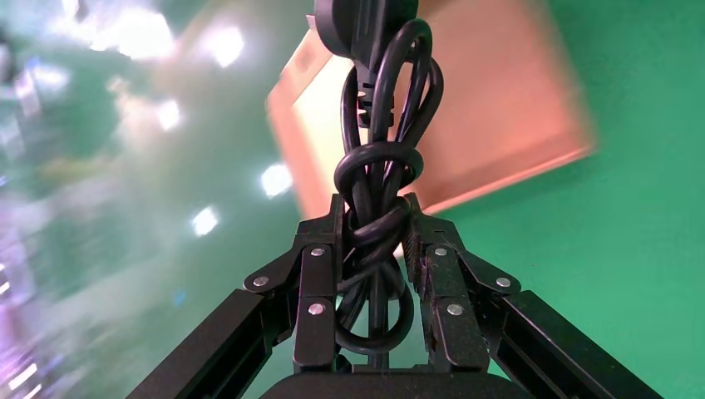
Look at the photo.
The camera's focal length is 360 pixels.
Looking at this photo, what's the depth of pixel 178,150 in inches? Answer in a sentence.
Pixel 178,150 appears at a camera distance of 30.4 inches.
What's the range from the camera to pixel 295,27 in inches? Answer in a sentence.
Measured from the camera, pixel 295,27 is 20.4 inches away.
Pixel 474,200 — depth in inches? Answer in a sentence.
Along the camera's viewing axis, pixel 474,200 is 16.7 inches out.
What's farther from the viewpoint: pixel 321,167 or pixel 209,93? Answer in a sentence.
Of pixel 321,167 and pixel 209,93, the one with the larger depth is pixel 209,93.
What distance separates pixel 653,31 from the camera in inches? Answer in a sentence.
The range from the camera to pixel 653,31 is 11.9 inches.
